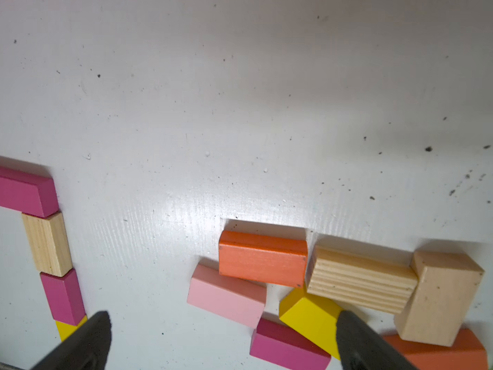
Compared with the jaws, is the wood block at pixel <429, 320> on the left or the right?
right
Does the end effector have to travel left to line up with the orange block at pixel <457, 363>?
No.
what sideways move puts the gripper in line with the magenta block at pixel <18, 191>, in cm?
left 16.1
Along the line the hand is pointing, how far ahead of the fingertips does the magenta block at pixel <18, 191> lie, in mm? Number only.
103
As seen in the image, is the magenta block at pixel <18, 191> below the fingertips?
No.
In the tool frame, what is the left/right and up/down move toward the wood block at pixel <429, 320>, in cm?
right 13.5, down 4.8
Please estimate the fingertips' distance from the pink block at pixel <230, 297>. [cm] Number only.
8.6
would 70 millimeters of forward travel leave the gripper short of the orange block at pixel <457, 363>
No.
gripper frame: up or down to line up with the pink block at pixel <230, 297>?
down
